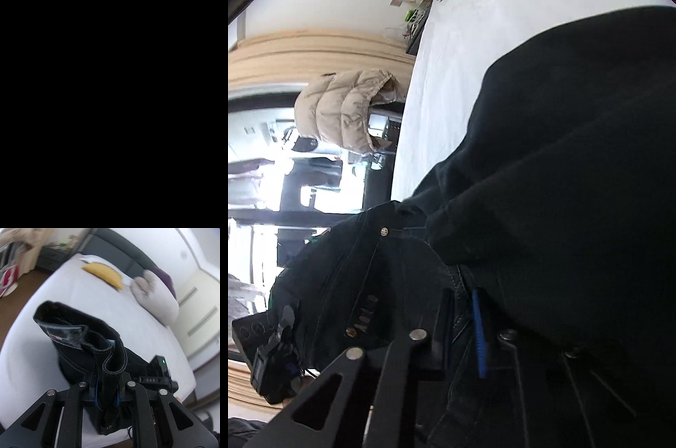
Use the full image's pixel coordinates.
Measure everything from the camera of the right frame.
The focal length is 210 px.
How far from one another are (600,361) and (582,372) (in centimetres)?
1.5

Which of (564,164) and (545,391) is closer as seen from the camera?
(545,391)

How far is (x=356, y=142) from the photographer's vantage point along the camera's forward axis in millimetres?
1109

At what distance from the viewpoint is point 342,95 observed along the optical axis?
971 mm

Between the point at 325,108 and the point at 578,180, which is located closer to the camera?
the point at 578,180

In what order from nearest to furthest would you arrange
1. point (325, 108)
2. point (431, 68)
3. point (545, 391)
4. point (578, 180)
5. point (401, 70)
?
point (545, 391) < point (578, 180) < point (431, 68) < point (325, 108) < point (401, 70)

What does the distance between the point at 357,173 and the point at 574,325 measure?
275.6 cm

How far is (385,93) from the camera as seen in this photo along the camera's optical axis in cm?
116.7

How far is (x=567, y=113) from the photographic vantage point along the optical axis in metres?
0.07

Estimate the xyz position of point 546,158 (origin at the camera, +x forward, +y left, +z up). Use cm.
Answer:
(7.4, -3.6, 2.6)

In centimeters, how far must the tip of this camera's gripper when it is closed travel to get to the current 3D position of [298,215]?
128.3

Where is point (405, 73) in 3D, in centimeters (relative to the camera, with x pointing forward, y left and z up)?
(135.0, 37.7, 118.1)

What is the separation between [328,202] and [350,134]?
173.9cm

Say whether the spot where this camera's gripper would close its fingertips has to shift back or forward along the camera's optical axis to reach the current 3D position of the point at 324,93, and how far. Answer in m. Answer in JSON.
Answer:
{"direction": "forward", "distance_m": 0.811}

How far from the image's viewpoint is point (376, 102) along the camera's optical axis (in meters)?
1.15

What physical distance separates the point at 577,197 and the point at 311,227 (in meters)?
1.30

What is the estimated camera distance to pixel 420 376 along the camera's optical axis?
63mm

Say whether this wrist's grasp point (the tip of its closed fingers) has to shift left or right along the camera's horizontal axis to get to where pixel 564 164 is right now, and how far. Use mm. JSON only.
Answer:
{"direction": "right", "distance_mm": 32}

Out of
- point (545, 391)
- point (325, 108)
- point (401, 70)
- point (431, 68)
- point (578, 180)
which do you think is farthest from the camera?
point (401, 70)

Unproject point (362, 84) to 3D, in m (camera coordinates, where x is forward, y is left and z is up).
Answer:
(1.027, 0.552, 0.863)

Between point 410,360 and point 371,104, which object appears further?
point 371,104

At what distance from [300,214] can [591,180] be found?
1.34m

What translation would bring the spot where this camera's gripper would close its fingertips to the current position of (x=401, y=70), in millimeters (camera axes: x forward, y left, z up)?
(1209, 420, 1250)

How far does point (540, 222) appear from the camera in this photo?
81mm

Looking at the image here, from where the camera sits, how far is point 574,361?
6.0cm

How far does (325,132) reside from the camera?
1.02 m
